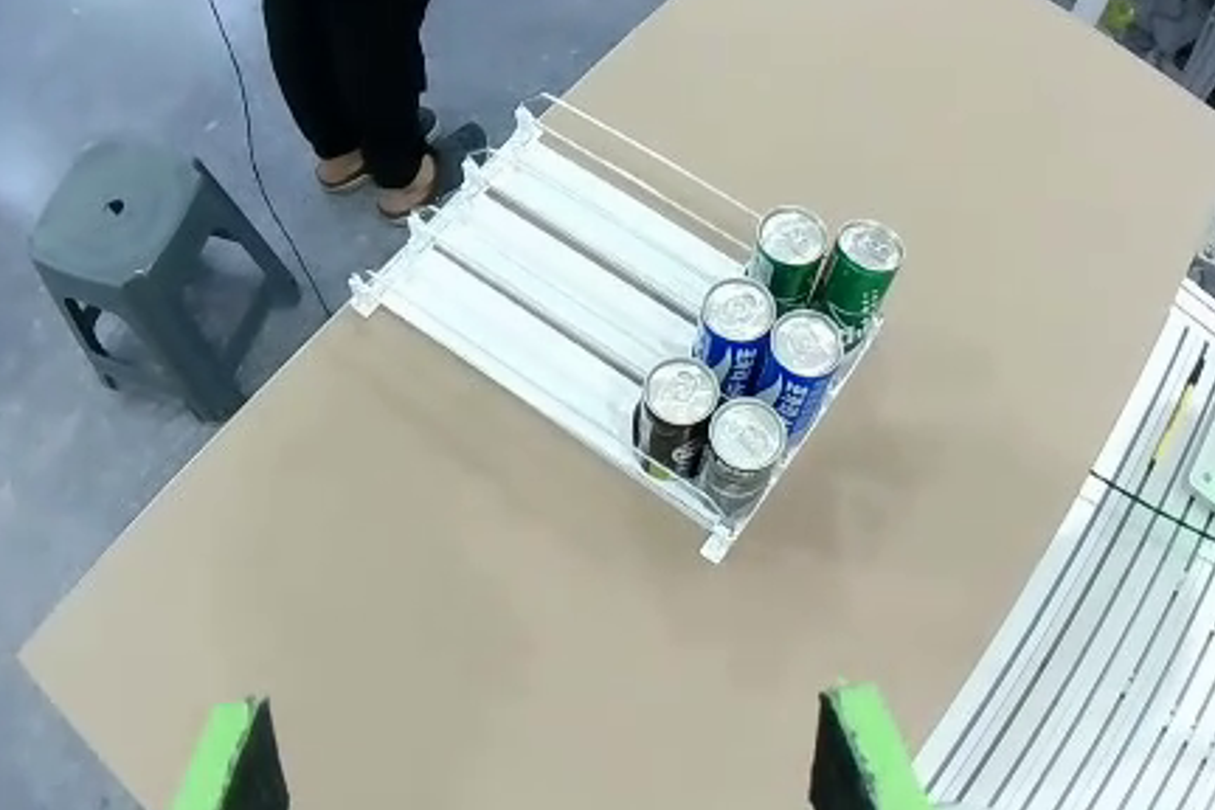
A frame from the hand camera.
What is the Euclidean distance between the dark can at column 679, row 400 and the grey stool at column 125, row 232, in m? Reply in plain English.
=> As the crow flies, the dark can at column 679, row 400 to the grey stool at column 125, row 232 is 1.118 m.
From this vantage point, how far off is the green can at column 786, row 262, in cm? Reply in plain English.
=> From the lens, the green can at column 786, row 262 is about 70.3 cm away.
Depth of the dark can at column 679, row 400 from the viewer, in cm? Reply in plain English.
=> The dark can at column 679, row 400 sits 68.2 cm from the camera.
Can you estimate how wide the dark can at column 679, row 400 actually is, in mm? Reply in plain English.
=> The width across the dark can at column 679, row 400 works out to 48 mm.
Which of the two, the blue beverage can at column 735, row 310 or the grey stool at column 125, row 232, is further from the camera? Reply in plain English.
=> Between the blue beverage can at column 735, row 310 and the grey stool at column 125, row 232, the one lying at greater depth is the grey stool.
